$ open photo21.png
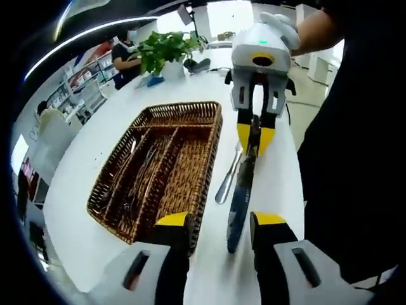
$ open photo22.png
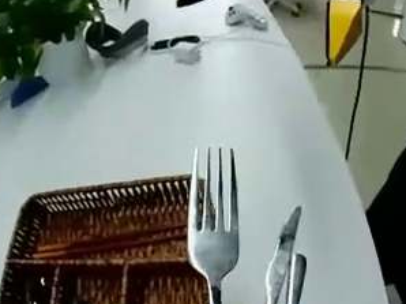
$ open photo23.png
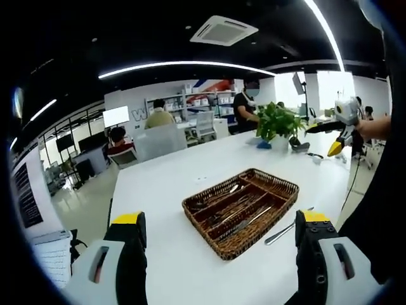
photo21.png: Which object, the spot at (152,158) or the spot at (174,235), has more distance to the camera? the spot at (152,158)
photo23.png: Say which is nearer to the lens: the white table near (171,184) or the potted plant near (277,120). the white table
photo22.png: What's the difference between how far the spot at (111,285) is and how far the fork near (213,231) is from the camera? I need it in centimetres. 15.2 centimeters
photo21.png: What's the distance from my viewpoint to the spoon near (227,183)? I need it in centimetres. 24.7 centimeters
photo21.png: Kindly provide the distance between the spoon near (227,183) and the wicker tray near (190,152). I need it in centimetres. 10.7 centimeters
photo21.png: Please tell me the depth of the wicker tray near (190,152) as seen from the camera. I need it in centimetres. 29.2 centimeters
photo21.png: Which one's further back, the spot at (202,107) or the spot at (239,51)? the spot at (202,107)
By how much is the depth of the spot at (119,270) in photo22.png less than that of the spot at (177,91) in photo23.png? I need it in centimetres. 433.0 centimeters
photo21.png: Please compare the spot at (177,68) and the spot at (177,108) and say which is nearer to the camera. the spot at (177,108)
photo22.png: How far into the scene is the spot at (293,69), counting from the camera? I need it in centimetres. 53.9 centimeters
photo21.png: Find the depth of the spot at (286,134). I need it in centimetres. 30.4 centimeters
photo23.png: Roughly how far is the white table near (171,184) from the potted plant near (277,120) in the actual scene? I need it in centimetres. 71.8 centimeters
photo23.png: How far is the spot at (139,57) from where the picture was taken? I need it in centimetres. 252.4 centimeters
